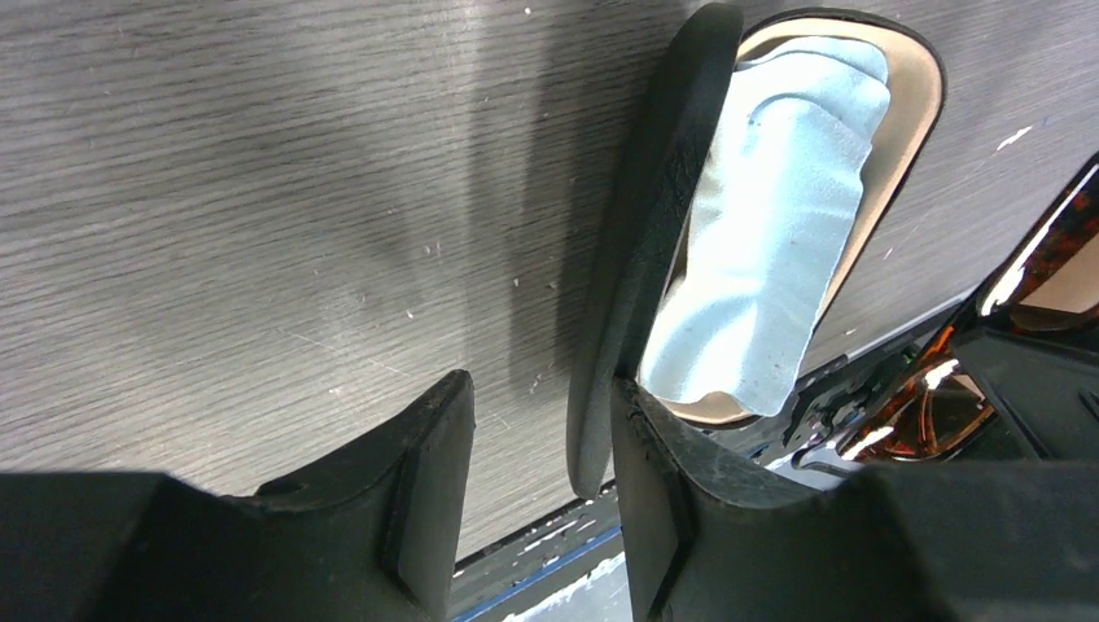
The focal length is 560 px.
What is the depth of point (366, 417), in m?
0.18
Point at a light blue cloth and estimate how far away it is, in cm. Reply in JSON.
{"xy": [806, 103], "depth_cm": 15.9}
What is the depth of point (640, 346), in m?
0.15
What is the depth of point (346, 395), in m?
0.17
